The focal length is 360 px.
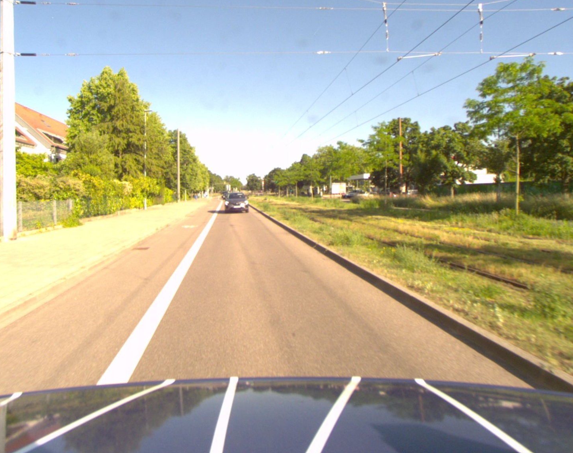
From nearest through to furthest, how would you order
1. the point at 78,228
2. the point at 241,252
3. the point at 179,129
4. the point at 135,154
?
the point at 241,252, the point at 78,228, the point at 135,154, the point at 179,129

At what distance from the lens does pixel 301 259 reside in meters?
9.19

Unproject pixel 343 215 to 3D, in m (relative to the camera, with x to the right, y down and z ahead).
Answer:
(3.14, -0.69, 22.01)

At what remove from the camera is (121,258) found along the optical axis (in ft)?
31.0

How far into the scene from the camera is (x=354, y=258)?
28.0 ft

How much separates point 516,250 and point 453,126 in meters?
40.9

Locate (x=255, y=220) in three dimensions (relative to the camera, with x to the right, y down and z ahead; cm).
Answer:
(-192, -36, 2055)

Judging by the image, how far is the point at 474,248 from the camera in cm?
996

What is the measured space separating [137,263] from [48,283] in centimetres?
257

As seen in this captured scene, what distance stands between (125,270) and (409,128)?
56.5m

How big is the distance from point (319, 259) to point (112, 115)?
29.2 m

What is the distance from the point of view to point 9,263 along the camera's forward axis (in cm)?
764

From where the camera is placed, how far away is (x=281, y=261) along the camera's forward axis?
894 cm

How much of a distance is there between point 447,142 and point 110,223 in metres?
38.2

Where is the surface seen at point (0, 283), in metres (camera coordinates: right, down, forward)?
(-5.34, 1.08, 6.11)

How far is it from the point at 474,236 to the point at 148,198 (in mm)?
25602

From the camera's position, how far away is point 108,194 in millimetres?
20330

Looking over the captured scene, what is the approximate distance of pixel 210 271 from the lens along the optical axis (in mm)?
7743

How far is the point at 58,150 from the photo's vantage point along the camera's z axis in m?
37.7

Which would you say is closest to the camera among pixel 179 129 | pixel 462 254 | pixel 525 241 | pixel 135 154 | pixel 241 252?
pixel 462 254

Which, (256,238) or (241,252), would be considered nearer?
(241,252)

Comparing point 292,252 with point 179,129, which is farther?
point 179,129

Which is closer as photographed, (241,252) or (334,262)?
(334,262)
